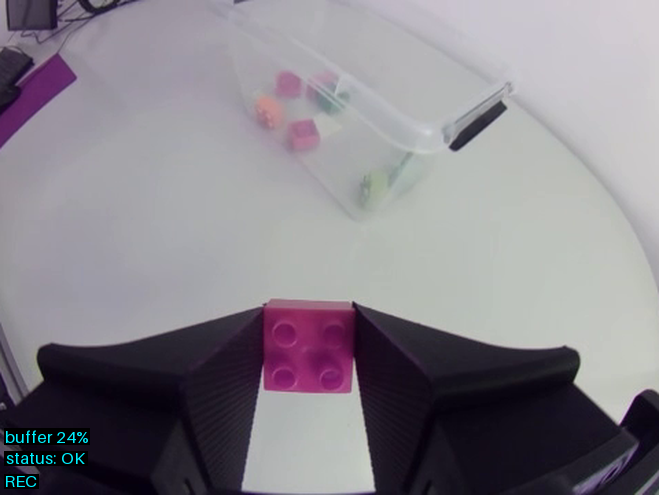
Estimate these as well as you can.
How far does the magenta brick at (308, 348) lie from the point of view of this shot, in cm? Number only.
10.4

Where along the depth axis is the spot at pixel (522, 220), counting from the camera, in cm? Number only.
37.4

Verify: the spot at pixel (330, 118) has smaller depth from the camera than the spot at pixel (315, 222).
Yes

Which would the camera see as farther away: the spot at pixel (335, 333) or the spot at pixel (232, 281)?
spot at pixel (232, 281)

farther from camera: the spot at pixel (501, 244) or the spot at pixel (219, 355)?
spot at pixel (501, 244)

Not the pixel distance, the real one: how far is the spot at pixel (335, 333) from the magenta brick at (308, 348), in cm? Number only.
1.1

